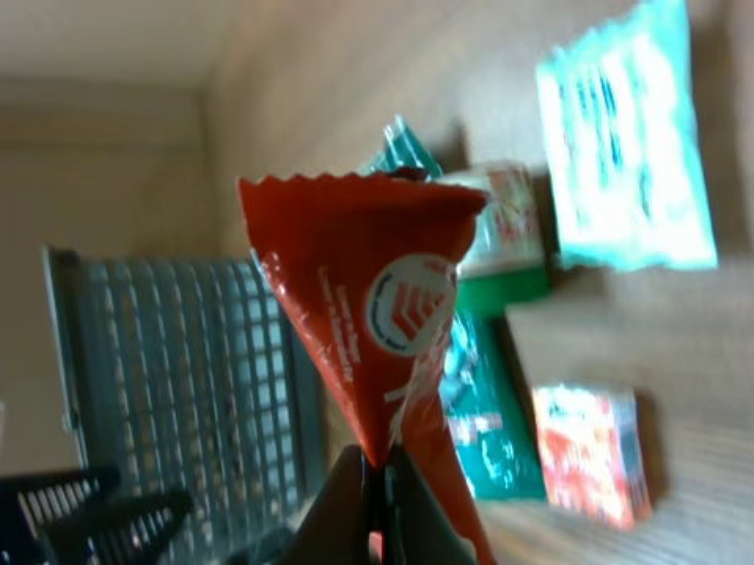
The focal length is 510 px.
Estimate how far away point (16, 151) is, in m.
0.828
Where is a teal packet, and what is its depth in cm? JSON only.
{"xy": [613, 79], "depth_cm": 24.5}
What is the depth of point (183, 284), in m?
0.558
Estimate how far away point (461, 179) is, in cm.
29.5
